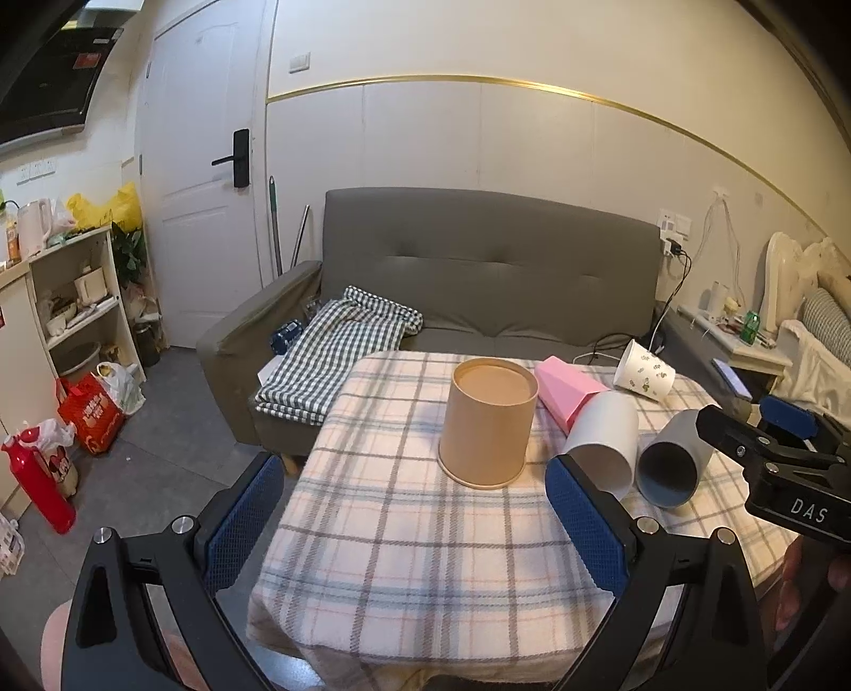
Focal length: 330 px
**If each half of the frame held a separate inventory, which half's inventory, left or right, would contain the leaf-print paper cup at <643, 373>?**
right

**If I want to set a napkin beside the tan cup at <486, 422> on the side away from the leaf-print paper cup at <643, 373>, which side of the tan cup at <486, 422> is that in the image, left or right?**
left

